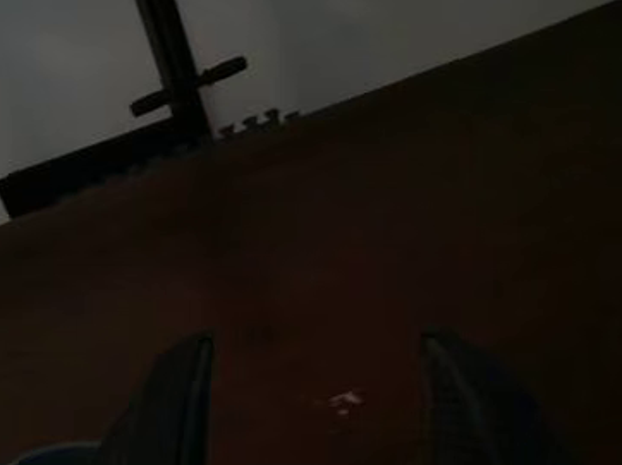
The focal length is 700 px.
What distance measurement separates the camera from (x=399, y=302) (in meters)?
0.380

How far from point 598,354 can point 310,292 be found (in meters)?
0.158

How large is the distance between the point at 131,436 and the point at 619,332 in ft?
0.951

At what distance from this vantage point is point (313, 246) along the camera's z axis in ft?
1.509

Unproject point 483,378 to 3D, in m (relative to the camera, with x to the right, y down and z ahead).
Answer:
(0.022, 0.019, 0.094)

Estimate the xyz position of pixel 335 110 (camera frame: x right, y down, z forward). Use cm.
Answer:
(2.4, -12.0, 70.6)

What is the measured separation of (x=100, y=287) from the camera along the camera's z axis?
1.556 ft

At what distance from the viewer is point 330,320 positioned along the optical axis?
37.8cm

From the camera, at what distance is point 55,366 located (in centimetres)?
39.6

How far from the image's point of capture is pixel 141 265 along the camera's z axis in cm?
49.3

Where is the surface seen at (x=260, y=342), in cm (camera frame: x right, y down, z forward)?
(-2.7, 5.9, 37.3)

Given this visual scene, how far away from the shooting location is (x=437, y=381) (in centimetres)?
10.3

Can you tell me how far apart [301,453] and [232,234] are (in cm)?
23.7

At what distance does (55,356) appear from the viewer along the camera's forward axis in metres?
0.408

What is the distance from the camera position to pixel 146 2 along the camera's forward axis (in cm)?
109.5
